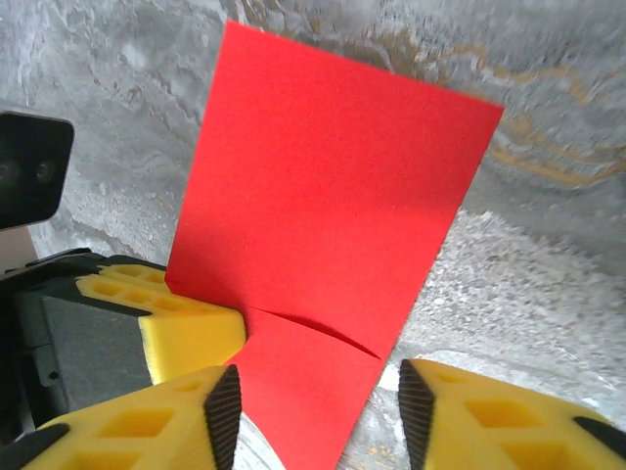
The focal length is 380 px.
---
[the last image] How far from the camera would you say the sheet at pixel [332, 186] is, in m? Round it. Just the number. 0.13
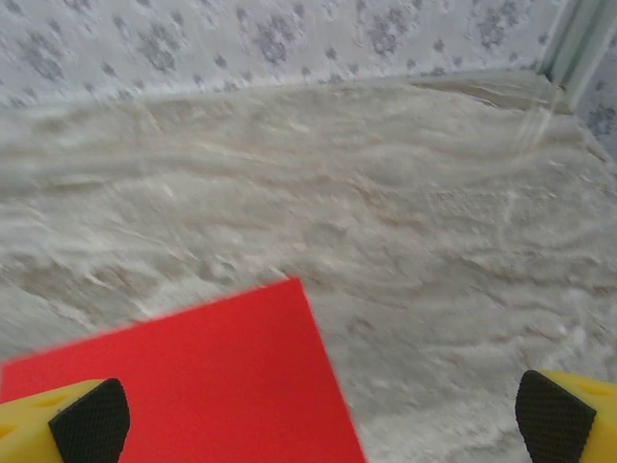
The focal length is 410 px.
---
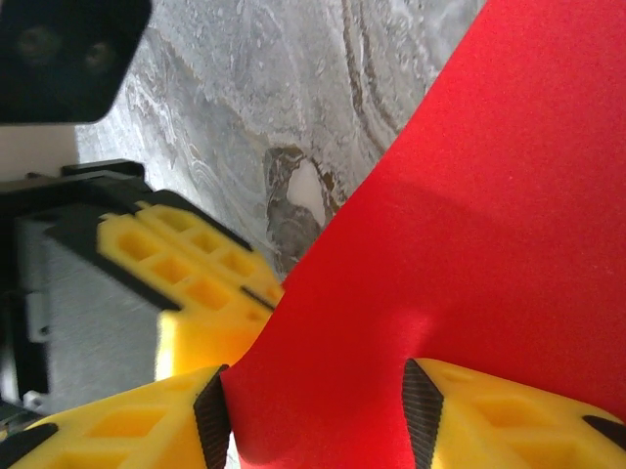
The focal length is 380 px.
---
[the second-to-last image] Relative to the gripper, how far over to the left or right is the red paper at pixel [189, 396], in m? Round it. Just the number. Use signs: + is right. -0.07
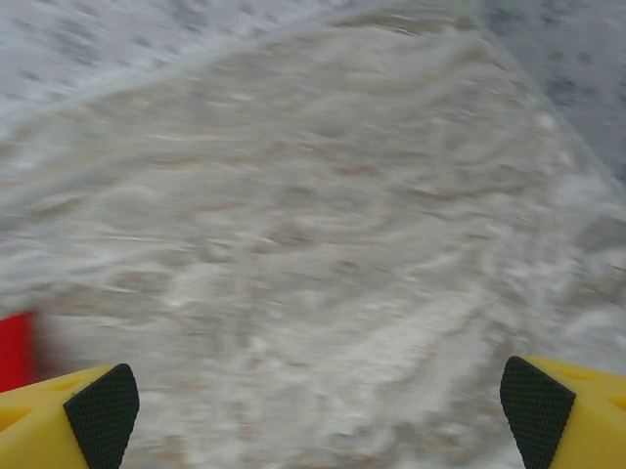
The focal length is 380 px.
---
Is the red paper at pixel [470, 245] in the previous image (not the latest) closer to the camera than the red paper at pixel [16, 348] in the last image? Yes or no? yes
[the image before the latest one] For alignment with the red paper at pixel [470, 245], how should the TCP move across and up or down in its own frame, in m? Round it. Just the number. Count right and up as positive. [+0.03, +0.04]
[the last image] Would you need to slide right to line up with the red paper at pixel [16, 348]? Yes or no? no
